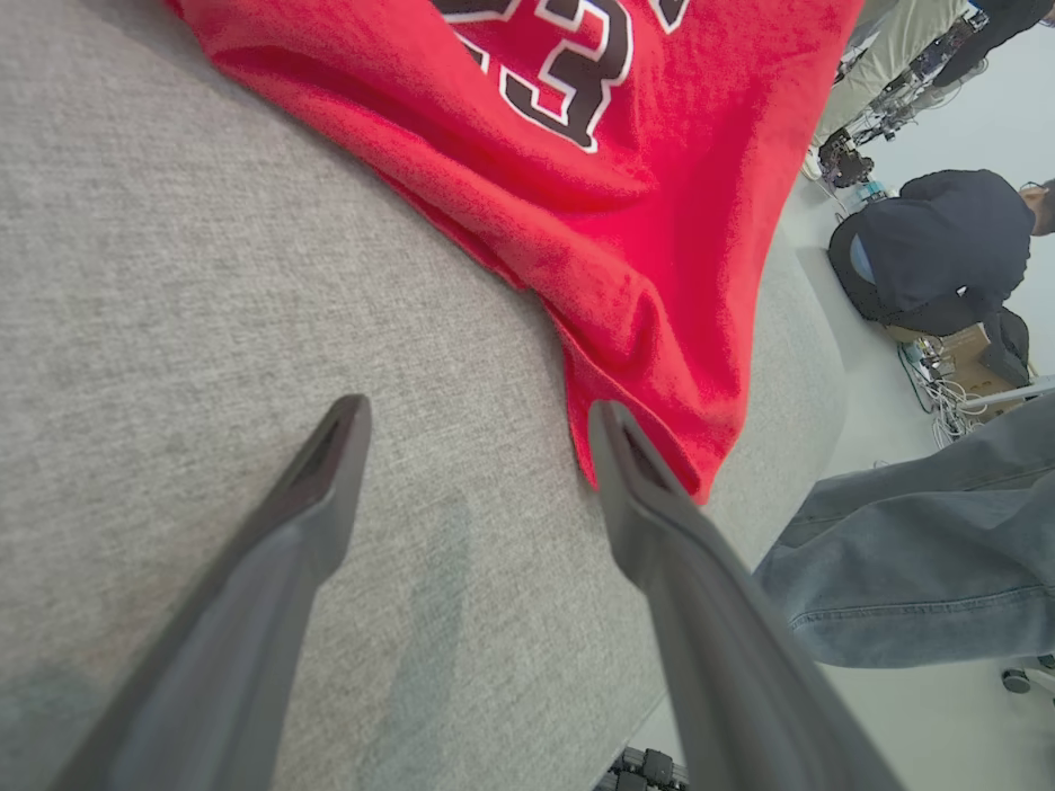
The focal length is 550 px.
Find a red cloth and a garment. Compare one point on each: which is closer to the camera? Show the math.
Red cloth: at (614, 206), depth ≈ 18.0 cm
Garment: at (990, 550), depth ≈ 47.5 cm
Depths: 18.0 < 47.5
Closer: red cloth
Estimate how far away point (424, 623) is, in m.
0.114
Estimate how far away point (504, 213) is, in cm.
14.1
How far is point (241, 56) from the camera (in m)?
0.119
